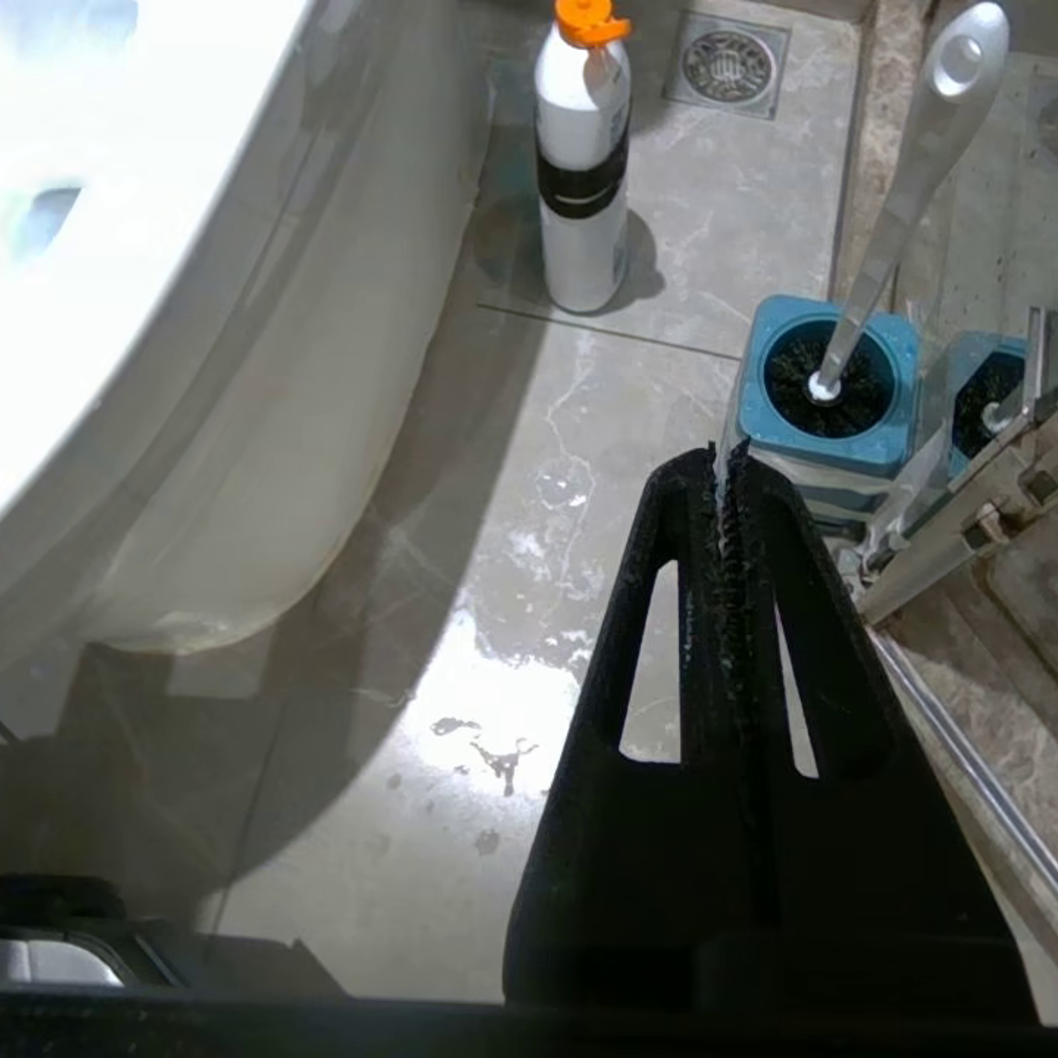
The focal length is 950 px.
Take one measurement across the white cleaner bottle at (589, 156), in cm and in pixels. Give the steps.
True size ≈ 5.7 cm
Edges: (537, 156), (626, 156)
Size in pixels = 626 − 537 = 89 px
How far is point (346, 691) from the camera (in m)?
0.670
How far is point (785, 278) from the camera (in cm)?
77.8
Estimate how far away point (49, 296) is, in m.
0.304
